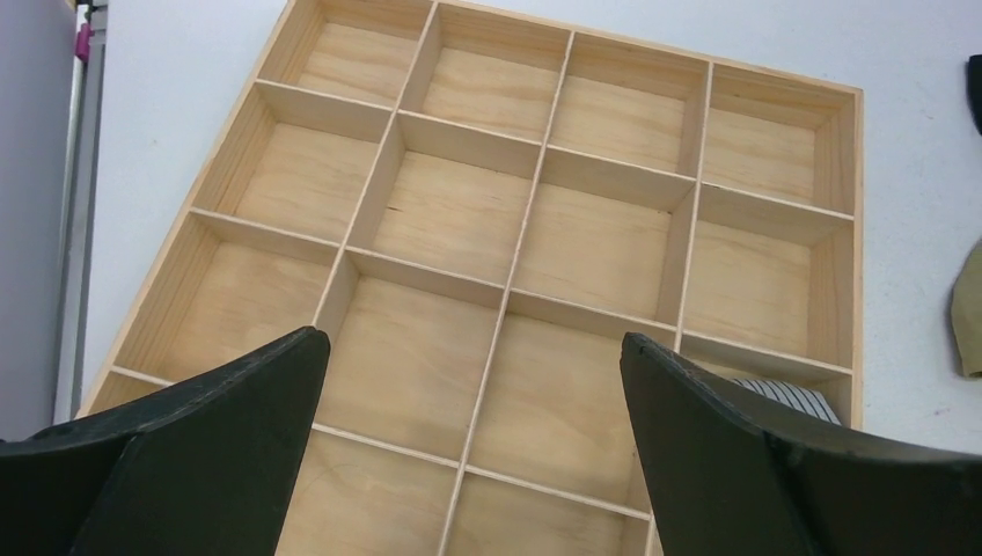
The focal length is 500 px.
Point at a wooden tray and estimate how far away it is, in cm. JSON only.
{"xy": [503, 185], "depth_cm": 39.2}
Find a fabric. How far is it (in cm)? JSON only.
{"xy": [966, 295], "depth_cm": 35.9}
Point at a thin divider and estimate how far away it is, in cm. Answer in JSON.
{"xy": [452, 514], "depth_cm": 27.4}
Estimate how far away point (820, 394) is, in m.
0.31
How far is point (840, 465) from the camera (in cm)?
5.5
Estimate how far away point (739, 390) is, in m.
0.10
